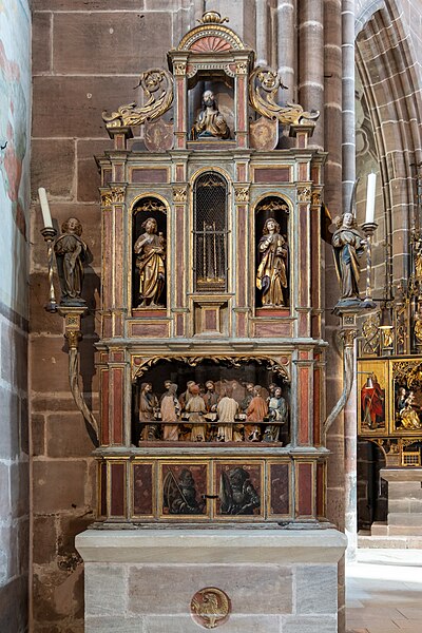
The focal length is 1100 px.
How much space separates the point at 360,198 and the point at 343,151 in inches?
372

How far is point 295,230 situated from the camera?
7.09 m

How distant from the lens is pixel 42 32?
7.83 metres

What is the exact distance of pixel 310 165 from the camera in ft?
23.6

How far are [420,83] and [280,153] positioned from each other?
9.98 m

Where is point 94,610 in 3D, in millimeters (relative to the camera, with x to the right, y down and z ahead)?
(-690, 1740, 6512)

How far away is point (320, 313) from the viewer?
7.16m

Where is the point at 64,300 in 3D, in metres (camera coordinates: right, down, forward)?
(-0.94, -0.10, 7.05)

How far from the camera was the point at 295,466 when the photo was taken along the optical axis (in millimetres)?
6922

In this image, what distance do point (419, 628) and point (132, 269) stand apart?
342cm

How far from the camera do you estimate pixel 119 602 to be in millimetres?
6531

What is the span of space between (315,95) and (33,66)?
205 cm

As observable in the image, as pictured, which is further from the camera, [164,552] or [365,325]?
[365,325]

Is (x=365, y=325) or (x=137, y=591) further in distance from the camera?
(x=365, y=325)

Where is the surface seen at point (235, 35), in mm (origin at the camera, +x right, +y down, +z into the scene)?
(161, -1831, 7160)

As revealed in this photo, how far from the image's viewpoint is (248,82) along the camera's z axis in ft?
23.7

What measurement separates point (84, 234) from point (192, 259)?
3.36 ft

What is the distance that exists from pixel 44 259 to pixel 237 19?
7.12ft

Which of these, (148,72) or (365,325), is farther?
(365,325)

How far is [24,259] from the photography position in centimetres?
746

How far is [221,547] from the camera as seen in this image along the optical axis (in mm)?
6543
